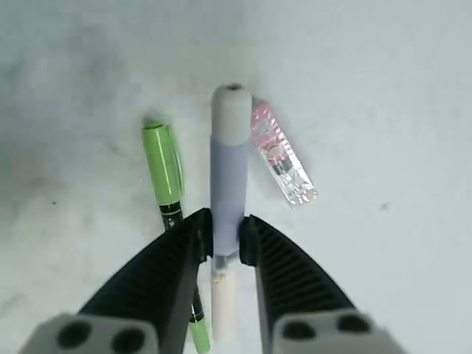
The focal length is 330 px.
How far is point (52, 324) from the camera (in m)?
0.07
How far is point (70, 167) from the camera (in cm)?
16.7
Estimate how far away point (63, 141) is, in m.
0.16
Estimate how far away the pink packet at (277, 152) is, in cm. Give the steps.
Physical size ≈ 1.7 cm
Edges: (264, 159), (291, 145)
Size in the image = sqrt((291 - 264)^2 + (159 - 145)^2) = 30 px
Distance = focal length * physical size / size in the image = 330 * 1.7 / 30 = 18.7 cm
